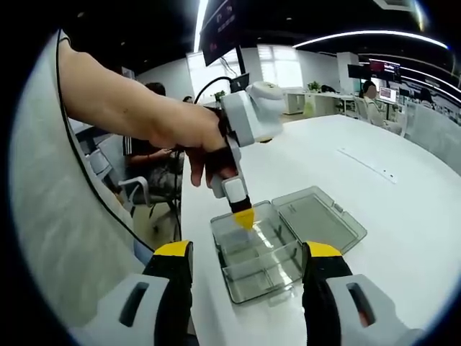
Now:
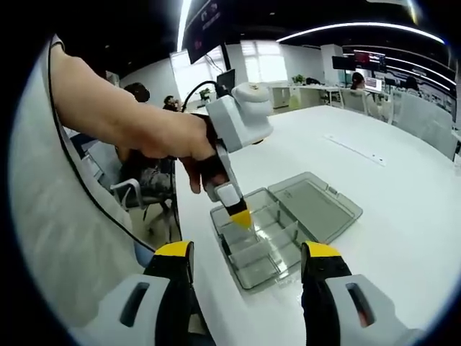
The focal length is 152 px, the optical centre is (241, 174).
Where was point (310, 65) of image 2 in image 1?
[326, 72]
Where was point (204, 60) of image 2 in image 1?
[220, 62]
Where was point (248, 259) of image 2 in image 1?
[244, 272]
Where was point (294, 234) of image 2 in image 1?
[293, 251]
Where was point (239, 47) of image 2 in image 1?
[255, 51]
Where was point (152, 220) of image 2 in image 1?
[158, 218]
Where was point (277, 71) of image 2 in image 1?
[293, 77]
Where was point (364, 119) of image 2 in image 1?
[376, 130]
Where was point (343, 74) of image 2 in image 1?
[359, 83]
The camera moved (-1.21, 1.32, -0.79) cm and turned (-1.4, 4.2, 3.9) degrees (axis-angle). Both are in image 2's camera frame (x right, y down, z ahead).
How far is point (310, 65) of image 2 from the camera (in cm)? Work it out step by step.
Same point in image 1: (326, 72)
Lens distortion: too large to triangulate
Depth by eye ≈ 426.5 cm
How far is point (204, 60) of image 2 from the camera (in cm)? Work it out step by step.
Same point in image 1: (220, 62)
Lens distortion: too large to triangulate
Depth by eye ≈ 345.7 cm
